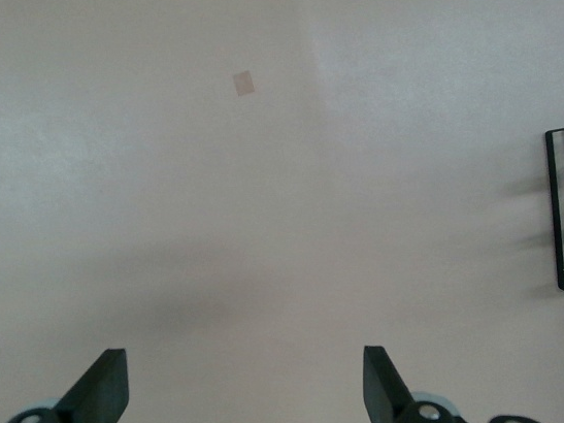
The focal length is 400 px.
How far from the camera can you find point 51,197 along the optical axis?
0.56 metres

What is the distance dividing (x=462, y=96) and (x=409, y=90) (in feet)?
0.23

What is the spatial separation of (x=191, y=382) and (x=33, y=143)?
414 mm

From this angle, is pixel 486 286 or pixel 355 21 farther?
pixel 486 286

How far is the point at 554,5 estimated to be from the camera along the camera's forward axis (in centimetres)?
52.1

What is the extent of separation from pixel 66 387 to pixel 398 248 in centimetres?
53.7

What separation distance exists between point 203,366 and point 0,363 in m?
0.31

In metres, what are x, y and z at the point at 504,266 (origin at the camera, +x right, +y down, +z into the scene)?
(0.313, 0.077, 0.567)

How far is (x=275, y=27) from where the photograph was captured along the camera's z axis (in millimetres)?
528

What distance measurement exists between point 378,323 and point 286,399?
7.06 inches

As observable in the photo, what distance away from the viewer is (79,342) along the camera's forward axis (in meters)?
0.59

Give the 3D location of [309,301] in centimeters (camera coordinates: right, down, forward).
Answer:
(4.0, 12.9, 57.7)

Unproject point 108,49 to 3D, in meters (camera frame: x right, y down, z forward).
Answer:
(-0.238, -0.223, 0.535)

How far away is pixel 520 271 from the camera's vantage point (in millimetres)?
567

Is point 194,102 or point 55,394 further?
point 55,394

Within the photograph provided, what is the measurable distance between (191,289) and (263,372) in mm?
164

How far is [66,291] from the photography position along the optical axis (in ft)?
1.90

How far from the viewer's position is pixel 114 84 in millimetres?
540

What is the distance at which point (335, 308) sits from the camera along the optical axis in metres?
0.58

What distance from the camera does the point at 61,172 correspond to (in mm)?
558
